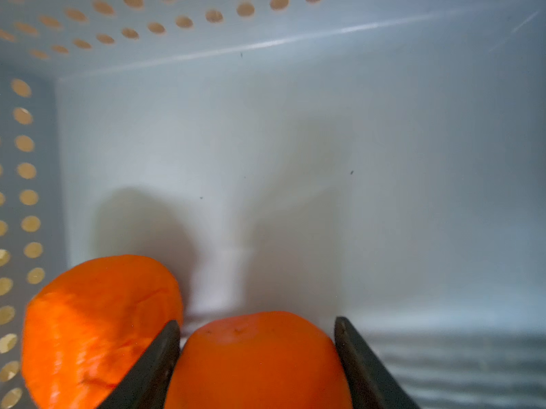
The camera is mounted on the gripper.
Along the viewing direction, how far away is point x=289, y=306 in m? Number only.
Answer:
0.133
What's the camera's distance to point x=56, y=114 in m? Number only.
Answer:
0.135
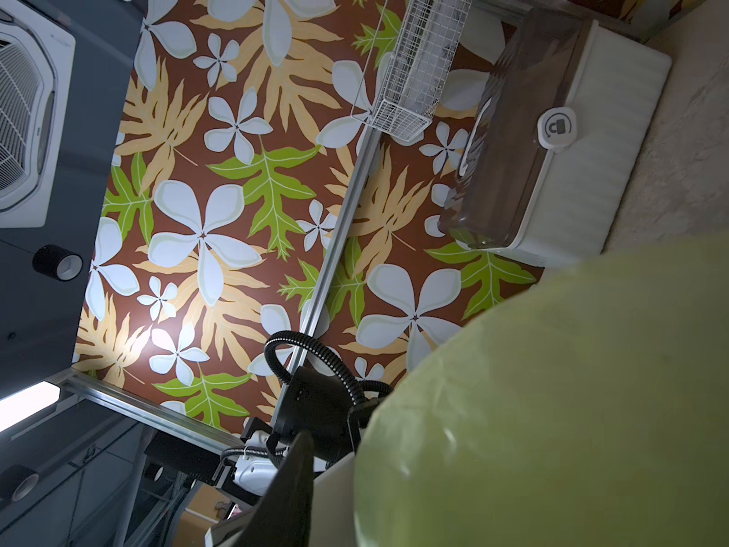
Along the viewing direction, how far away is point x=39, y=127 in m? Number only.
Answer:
1.418
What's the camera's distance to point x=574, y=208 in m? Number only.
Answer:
0.459
